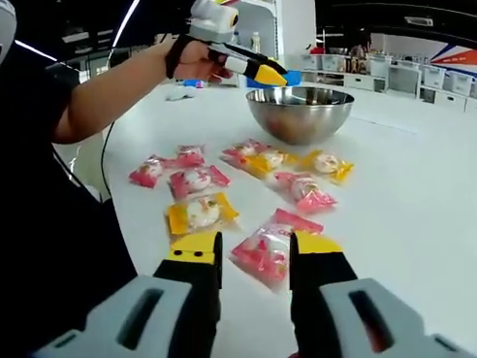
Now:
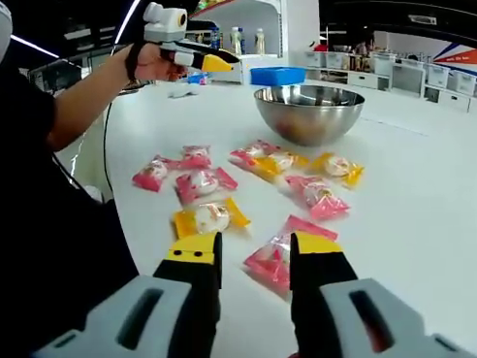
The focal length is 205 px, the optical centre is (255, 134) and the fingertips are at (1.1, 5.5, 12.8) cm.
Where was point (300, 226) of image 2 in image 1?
[288, 220]
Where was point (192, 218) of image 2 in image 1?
[184, 211]
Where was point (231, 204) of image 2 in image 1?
[221, 198]
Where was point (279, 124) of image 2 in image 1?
[270, 124]
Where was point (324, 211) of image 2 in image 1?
[311, 205]
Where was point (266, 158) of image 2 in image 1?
[257, 156]
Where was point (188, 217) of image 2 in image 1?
[180, 210]
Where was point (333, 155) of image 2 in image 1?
[322, 153]
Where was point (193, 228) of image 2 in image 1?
[185, 221]
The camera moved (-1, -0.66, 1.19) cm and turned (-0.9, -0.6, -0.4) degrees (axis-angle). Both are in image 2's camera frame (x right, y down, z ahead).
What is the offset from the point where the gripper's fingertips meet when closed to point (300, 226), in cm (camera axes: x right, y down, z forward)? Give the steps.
Same point in image 1: (288, 220)
Lens distortion: too large to triangulate
Estimated depth ≈ 17.5 cm
Right of the camera ≈ 4.3 cm
Down from the camera ≈ 8.6 cm
From the fingertips = (right, down, depth) - fingertips = (4.3, 8.6, 17.5) - (1.1, 5.5, 12.8) = (3.2, 3.1, 4.7) cm
Is that point where the fingertips would close? no
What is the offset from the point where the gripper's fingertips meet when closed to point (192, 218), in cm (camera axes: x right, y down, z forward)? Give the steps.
Same point in image 1: (184, 211)
Lens distortion: too large to triangulate
Estimated depth ≈ 18.0 cm
Right of the camera ≈ -6.1 cm
Down from the camera ≈ 8.2 cm
From the fingertips = (right, down, depth) - fingertips = (-6.1, 8.2, 18.0) - (1.1, 5.5, 12.8) = (-7.2, 2.7, 5.2) cm
Is that point where the fingertips would close? no
